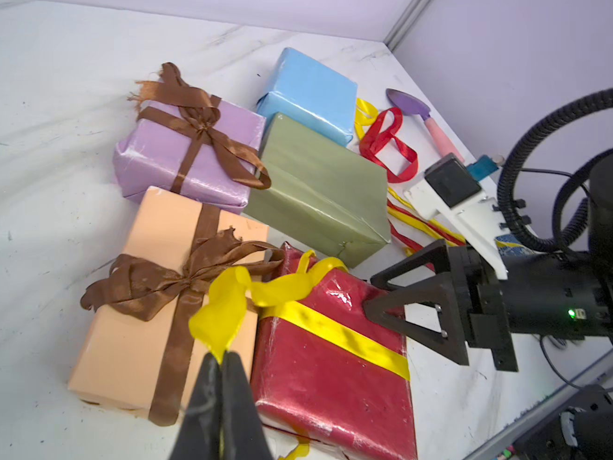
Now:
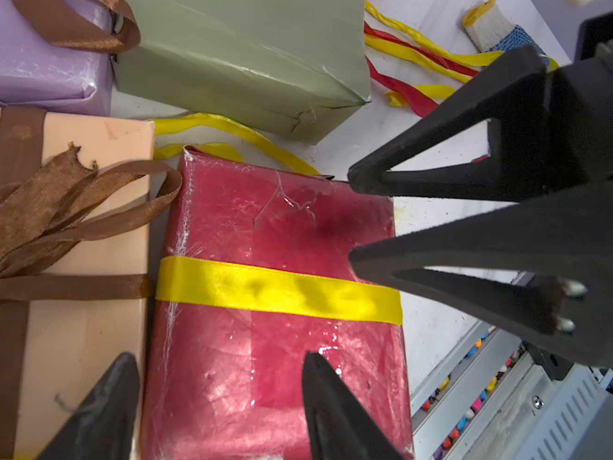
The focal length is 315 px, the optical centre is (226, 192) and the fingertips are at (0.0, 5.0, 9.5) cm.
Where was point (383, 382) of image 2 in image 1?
[395, 412]
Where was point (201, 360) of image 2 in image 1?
[288, 353]
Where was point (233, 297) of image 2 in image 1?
[307, 325]
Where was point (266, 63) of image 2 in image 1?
[329, 210]
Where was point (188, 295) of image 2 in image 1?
[284, 315]
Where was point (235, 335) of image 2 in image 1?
[306, 346]
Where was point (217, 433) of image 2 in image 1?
[295, 397]
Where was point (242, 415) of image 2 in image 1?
[309, 393]
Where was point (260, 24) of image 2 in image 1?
[327, 189]
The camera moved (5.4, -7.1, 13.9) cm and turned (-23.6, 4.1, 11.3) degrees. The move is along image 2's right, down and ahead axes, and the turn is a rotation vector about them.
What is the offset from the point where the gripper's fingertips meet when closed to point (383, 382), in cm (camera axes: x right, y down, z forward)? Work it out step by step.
In image 1: (395, 412)
Lens distortion: small
Without the rotation = (395, 412) rotated by (23.6, -4.1, -11.3) degrees = (366, 225)
Parallax in y = 225 − 382 = -157 px
Pixels from centre = 225 − 192 = 33 px
Depth = (focal length × move down − pixels from centre × move ahead) / parallax = (315 × (-7.1) − 33 × 13.9) / (-157) = (-2236.5 − 458.7) / (-157) = -2695.2 / (-157) = 17.2 cm
Right of the camera ≈ 8.6 cm
Down from the camera ≈ 9.8 cm
Offset = (right, down, depth) − fingertips = (8.6, 9.8, 17.2) − (0.0, 5.0, 9.5) = (8.6, 4.8, 7.7) cm
Would the fingertips close on that exact spot? no
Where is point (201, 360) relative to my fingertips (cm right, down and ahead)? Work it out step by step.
In image 1: (288, 353)
Lens distortion: small
Without the rotation = (288, 353) rotated by (23.6, -4.1, -11.3) degrees = (275, 200)
Parallax in y = 200 − 360 = -160 px
Pixels from centre = 200 − 192 = 8 px
Depth = (focal length × move down − pixels from centre × move ahead) / parallax = (315 × (-7.1) − 8 × 13.9) / (-160) = (-2236.5 − 111.2) / (-160) = -2347.7 / (-160) = 14.7 cm
Right of the camera ≈ -1.2 cm
Down from the camera ≈ 7.4 cm
Offset = (right, down, depth) − fingertips = (-1.2, 7.4, 14.7) − (0.0, 5.0, 9.5) = (-1.2, 2.4, 5.2) cm
Would the fingertips close on that exact spot? no
